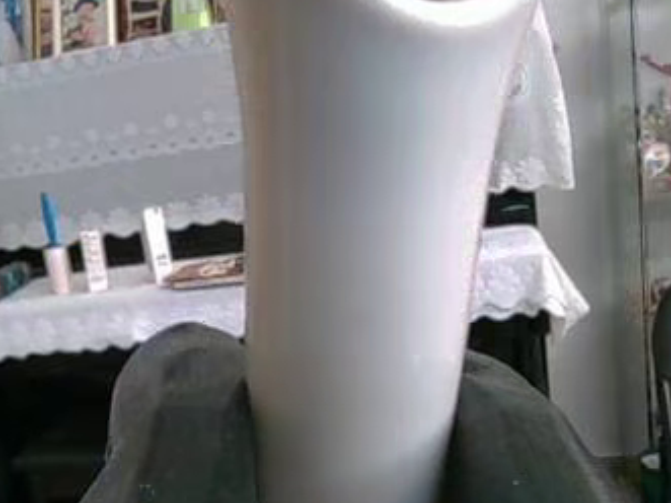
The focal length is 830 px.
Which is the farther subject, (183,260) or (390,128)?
(183,260)

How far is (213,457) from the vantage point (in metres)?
0.069

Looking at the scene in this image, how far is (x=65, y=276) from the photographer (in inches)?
60.21

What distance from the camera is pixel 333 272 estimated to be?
0.224 ft

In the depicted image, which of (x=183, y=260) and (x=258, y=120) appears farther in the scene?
(x=183, y=260)

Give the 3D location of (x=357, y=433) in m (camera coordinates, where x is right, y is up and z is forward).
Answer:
(0.002, -0.016, 0.072)

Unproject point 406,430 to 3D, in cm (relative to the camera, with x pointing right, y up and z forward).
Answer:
(0.6, -1.6, 7.3)

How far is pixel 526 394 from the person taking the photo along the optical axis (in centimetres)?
8.1

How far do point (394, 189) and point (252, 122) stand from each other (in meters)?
0.013

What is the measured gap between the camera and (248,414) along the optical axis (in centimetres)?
7.7

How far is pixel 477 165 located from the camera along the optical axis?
0.226ft

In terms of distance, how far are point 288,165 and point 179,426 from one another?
2.6 centimetres

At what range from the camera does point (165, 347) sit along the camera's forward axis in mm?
92

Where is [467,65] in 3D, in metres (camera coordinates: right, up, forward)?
(0.010, 0.014, 0.063)

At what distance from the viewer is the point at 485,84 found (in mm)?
65

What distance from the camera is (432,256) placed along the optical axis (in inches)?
2.72

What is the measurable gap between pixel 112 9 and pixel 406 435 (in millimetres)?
1815

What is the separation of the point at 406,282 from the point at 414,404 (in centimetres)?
1.2
